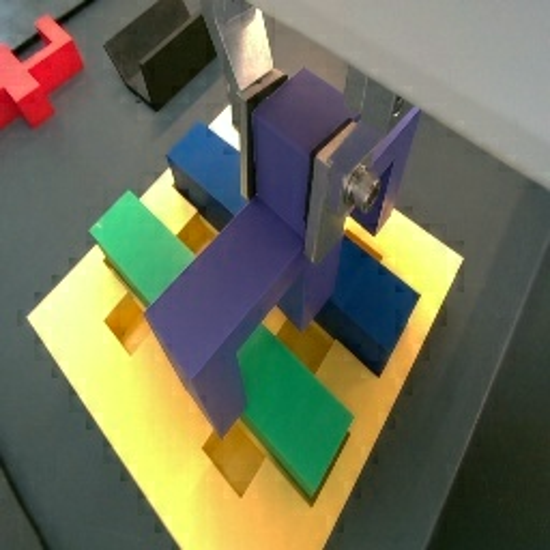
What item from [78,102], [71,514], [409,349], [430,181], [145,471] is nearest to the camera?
[145,471]

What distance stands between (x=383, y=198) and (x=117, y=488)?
0.240 meters

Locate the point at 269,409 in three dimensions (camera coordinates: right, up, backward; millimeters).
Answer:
(1, -54, -185)

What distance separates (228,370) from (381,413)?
11.4cm

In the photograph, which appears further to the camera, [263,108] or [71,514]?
[71,514]

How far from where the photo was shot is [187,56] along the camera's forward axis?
0.408 metres

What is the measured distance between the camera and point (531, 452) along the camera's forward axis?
199 mm

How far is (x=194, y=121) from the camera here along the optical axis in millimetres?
398

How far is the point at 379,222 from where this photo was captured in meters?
0.204

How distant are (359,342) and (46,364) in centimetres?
26.3

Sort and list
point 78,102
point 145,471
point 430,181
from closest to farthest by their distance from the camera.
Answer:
point 145,471, point 430,181, point 78,102

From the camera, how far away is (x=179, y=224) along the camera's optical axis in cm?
27.1

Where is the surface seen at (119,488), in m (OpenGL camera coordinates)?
(-0.111, -0.118, -0.247)

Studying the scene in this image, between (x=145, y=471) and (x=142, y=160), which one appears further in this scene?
(x=142, y=160)

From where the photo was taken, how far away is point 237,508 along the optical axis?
0.190 m

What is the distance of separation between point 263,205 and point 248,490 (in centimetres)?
12.5

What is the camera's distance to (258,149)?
134 mm

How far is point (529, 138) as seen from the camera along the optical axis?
51 mm

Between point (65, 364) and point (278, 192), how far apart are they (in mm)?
184

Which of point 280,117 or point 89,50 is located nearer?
point 280,117

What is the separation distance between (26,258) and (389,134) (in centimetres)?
34.9

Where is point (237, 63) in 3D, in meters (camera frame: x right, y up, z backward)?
(-0.011, 0.058, -0.120)

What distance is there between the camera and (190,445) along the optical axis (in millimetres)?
205
